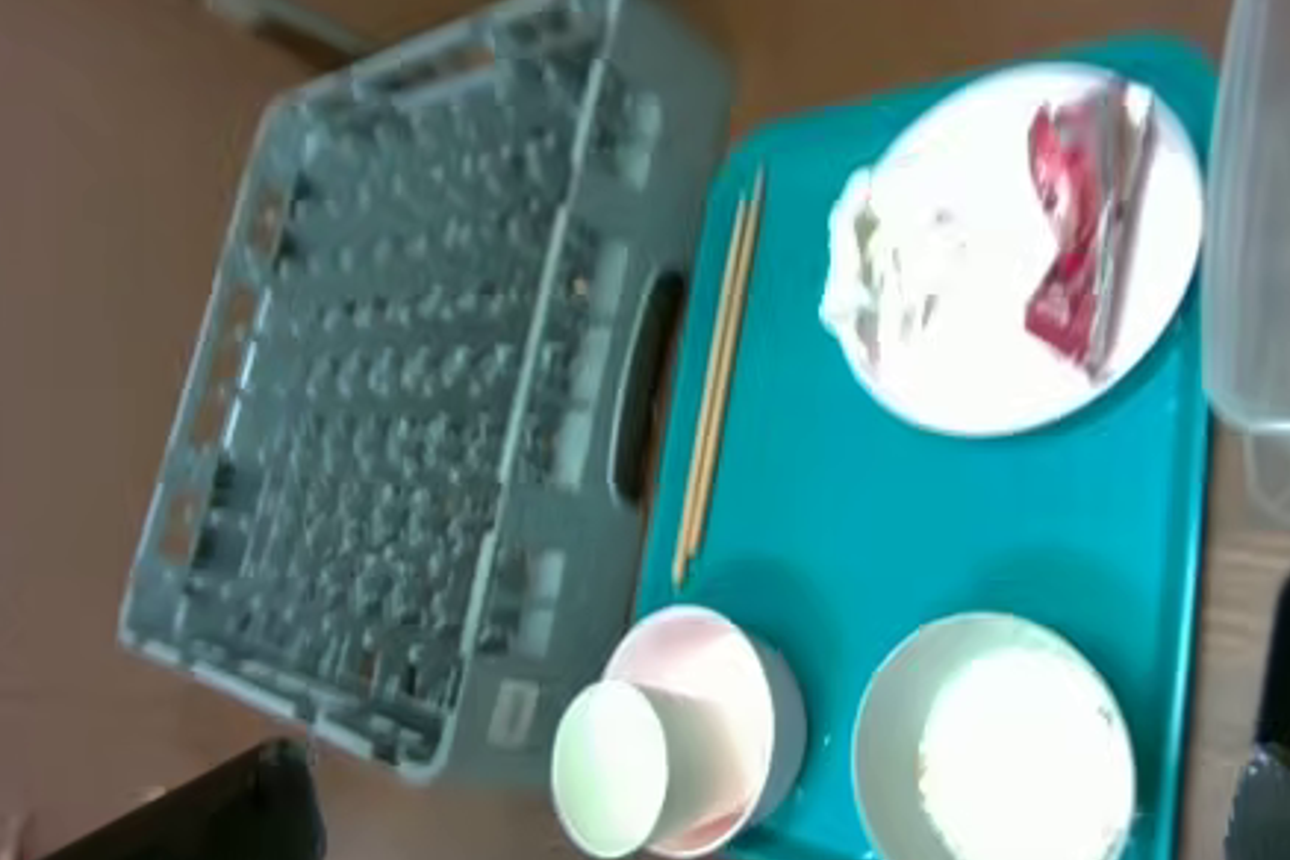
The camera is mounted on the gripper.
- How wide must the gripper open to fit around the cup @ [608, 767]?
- 88 millimetres
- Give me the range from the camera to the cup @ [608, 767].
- 439 millimetres
